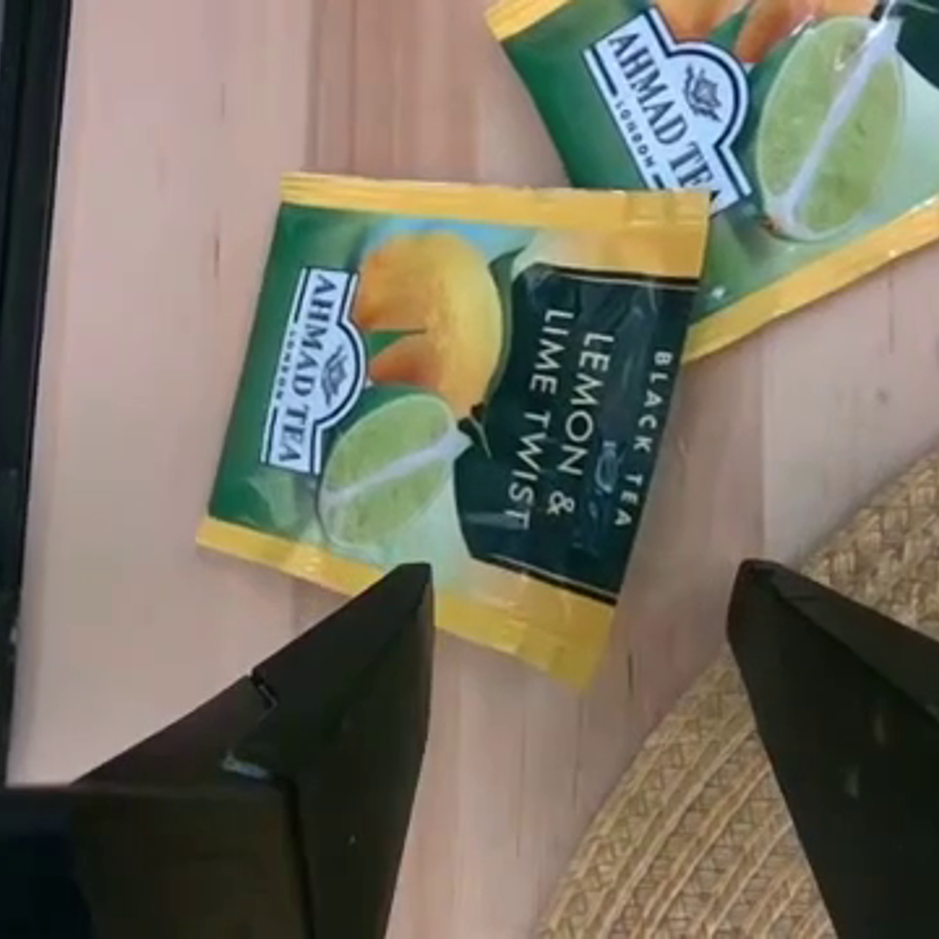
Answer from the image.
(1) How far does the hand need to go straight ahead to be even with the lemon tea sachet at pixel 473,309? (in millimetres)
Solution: Approximately 29 millimetres.
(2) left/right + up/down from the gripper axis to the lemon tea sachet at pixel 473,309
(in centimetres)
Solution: 1.8 centimetres to the left / 3.4 centimetres up.
